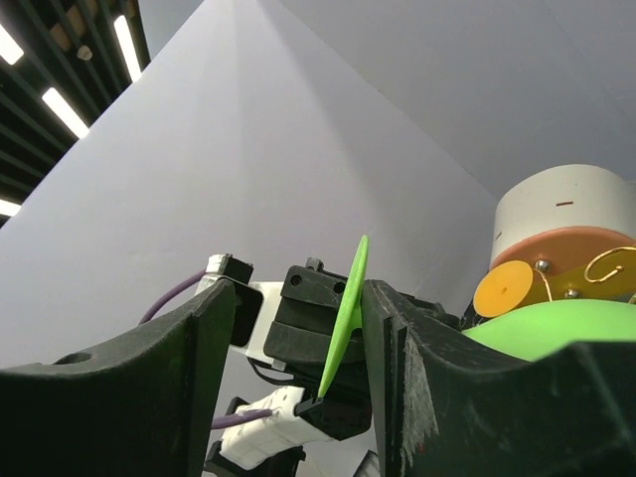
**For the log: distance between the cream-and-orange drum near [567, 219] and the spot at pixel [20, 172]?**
3491 millimeters

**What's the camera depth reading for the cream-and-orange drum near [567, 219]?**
558 millimeters

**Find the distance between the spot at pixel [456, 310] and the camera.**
1030 millimeters

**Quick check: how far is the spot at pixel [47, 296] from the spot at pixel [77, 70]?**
2758 millimeters

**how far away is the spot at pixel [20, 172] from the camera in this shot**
2867 millimeters

